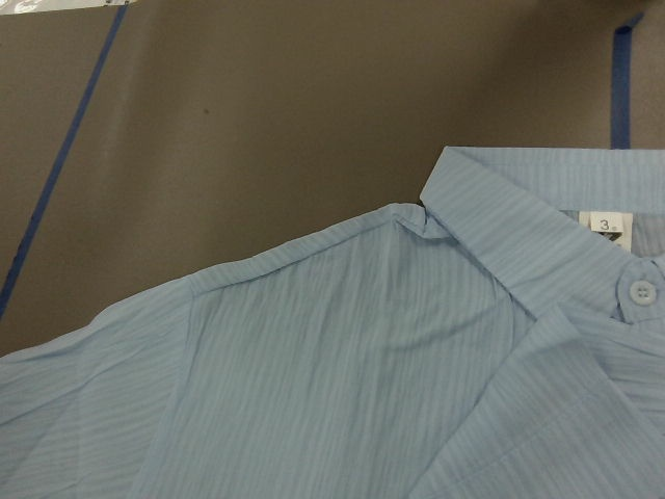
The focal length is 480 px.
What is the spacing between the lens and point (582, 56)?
0.973ft

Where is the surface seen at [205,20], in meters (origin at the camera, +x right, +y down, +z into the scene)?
(-0.106, -0.187, 0.394)

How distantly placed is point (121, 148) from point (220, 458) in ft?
0.785

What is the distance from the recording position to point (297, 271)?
29.1 cm

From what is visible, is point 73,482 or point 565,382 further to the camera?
point 73,482

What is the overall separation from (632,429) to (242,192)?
0.253 meters

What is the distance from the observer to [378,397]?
251 mm

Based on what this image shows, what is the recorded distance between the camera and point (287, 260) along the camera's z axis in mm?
295

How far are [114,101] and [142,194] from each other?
0.323ft

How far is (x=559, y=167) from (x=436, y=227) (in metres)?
0.077

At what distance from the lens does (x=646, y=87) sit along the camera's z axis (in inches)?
10.98

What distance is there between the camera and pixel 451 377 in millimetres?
246

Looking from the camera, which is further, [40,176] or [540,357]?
[40,176]

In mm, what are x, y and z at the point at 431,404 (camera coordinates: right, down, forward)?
(50, 80, 244)

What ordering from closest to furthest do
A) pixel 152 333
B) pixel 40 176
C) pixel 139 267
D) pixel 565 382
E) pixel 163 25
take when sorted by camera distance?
pixel 565 382, pixel 152 333, pixel 139 267, pixel 40 176, pixel 163 25

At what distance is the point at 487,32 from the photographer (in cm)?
32.1

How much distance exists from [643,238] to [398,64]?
18.6 cm

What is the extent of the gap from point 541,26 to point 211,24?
251 mm

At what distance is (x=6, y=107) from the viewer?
1.369 ft

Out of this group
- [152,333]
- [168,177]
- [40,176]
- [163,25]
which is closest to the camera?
[152,333]

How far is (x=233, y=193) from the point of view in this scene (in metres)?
0.325

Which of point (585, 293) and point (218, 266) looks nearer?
point (585, 293)

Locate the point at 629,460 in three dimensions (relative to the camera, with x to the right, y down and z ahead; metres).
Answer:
(0.131, 0.094, 0.212)
